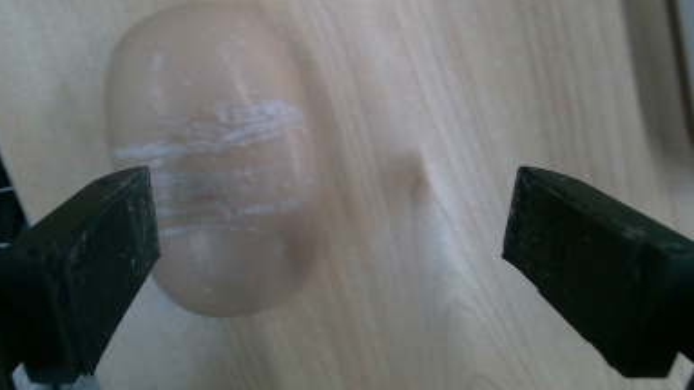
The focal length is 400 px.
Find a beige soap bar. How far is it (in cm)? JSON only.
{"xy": [211, 160], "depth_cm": 11.4}
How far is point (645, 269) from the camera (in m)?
0.06
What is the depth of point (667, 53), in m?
0.13
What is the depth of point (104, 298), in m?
0.07
